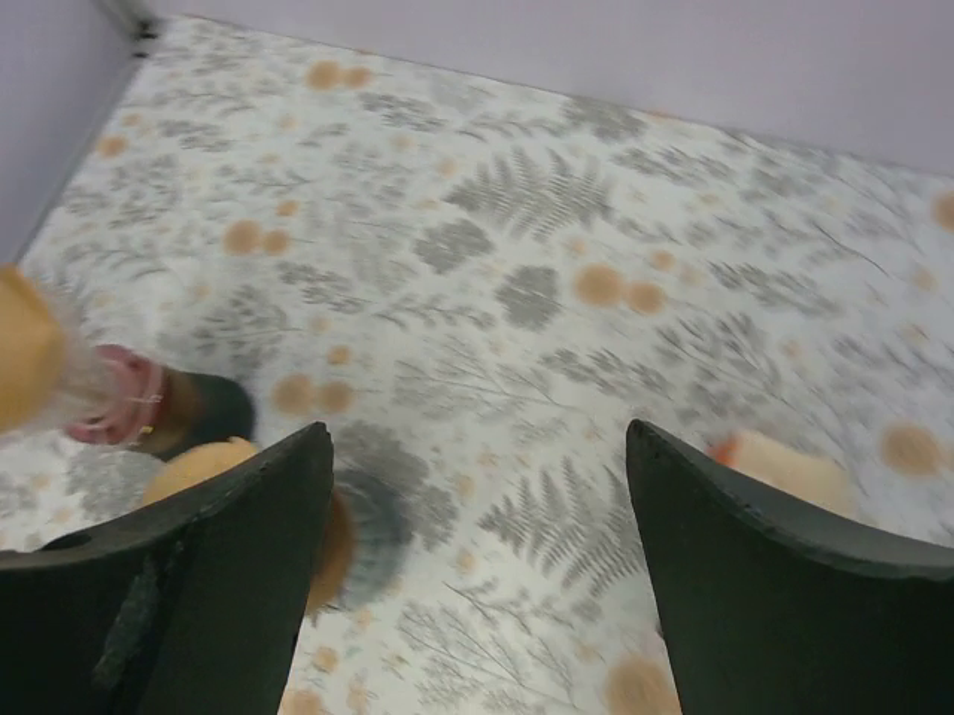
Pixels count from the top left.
### Would a 7 centimeters advance of the TCP along its approach vector fall short of the brown paper coffee filter at <35, 341>? (yes/no)
Yes.

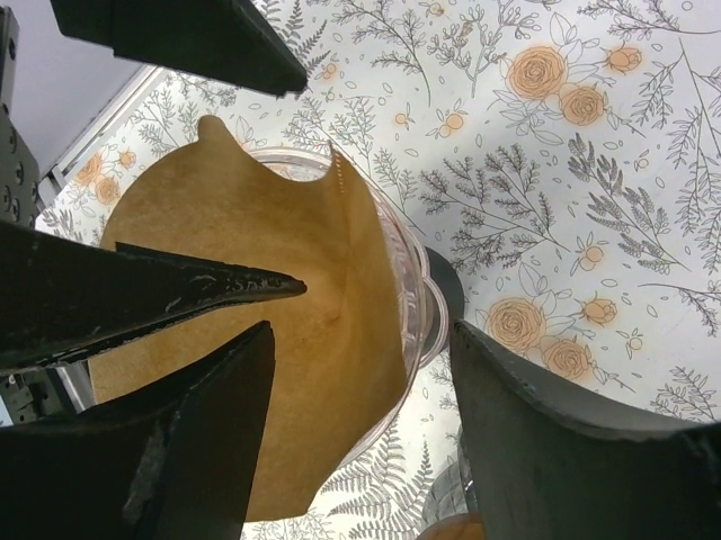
### Would a 4.4 centimeters advance of the TCP along its approach vector fall short of the brown paper coffee filter at <208, 203>? (yes/no)
No.

